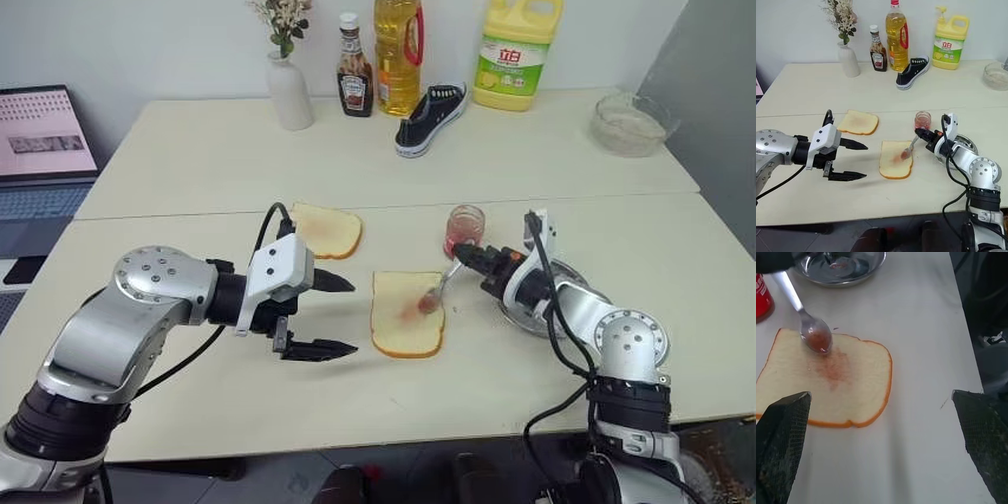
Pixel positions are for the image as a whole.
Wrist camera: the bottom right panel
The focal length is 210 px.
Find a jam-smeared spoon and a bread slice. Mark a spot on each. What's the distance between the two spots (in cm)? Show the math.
Jam-smeared spoon: pixel (810, 331), depth ≈ 20.5 cm
Bread slice: pixel (820, 380), depth ≈ 21.2 cm
Gap across the image ≈ 4.9 cm
Depth gap = 21.2 - 20.5 = 0.7 cm
Distance = sqrt(gap across the image^2 + depth gap^2) = sqrt(4.9^2 + 0.7^2) = 4.9 cm
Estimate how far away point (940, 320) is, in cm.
26.3
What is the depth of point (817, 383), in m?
0.211
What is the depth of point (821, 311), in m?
0.275
